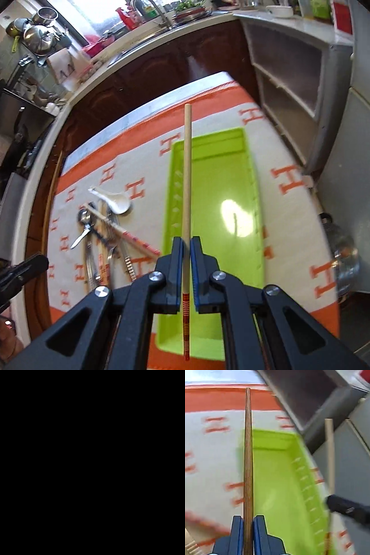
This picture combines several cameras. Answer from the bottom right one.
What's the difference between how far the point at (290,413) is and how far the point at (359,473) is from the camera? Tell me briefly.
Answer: 22.0 cm farther.
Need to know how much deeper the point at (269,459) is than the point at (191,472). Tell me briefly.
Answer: Looks like 9.0 cm.
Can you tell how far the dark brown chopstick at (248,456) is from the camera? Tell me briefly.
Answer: 14.6 cm or so.
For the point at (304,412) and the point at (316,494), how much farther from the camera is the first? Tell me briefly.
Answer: I'd say 49.6 cm.
